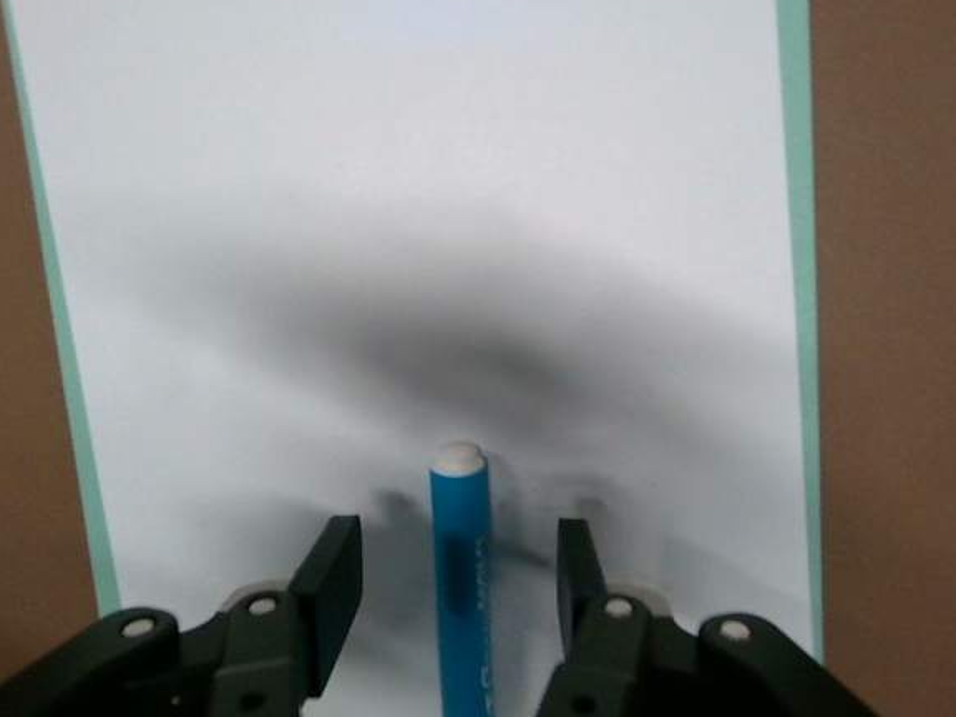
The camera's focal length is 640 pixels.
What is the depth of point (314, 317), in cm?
18.4
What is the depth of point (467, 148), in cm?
17.8
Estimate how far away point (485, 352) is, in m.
0.18
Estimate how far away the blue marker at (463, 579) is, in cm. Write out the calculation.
True size ≈ 1.4 cm
Edges: (437, 581), (486, 579)
Size in pixels = sqrt((486 - 437)^2 + (581 - 579)^2) = 49 px
Distance from the camera = focal length * true size / size in pixels = 640 * 1.4 / 49 = 18.3 cm
